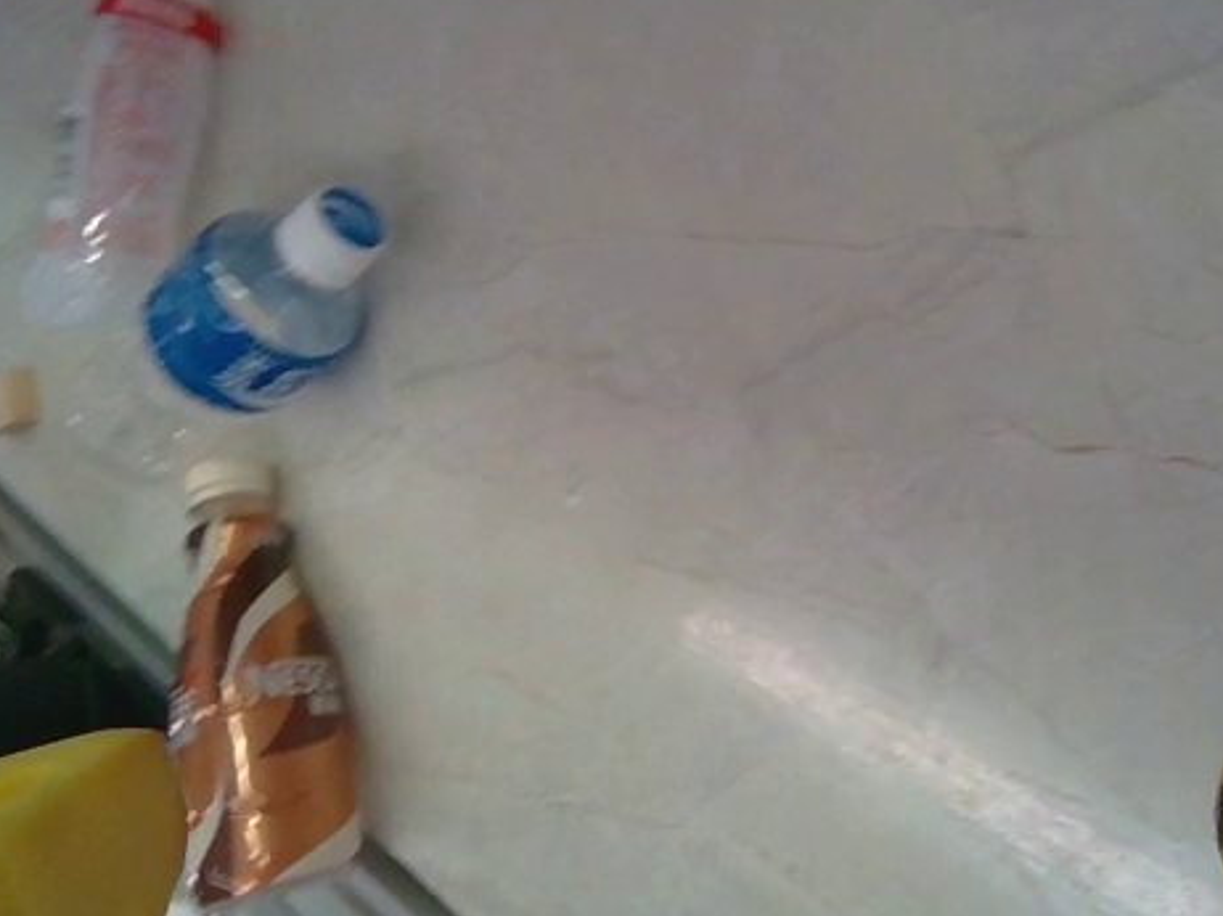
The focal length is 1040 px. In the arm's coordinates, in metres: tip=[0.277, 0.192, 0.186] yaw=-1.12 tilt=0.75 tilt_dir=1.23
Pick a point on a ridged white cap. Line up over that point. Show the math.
Ridged white cap: at (332, 239)
Going straight down, the gripper lands at: (1117, 569)
Offset right in the picture ≈ -0.232 m
Offset up in the picture ≈ 0.098 m
Picture right, in the arm's axes = (cos(yaw), sin(yaw)) = (cos(-1.12), sin(-1.12)) = (0.436, -0.900)
Picture up, in the arm's axes = (-sin(yaw), cos(yaw)) = (0.900, 0.436)
Move = offset right × picture right + offset up × picture up = -0.232 × (0.436, -0.900) + 0.098 × (0.900, 0.436) = (-0.013, 0.252) m
Target = tip + move = (0.277, 0.192) + (-0.013, 0.252) = (0.264, 0.444) m
Length of the move = √((-0.013)² + 0.252²) = 0.252 m
Lined up to begin with (within 0.02 m)? 0.252 ≥ 0.02, so no
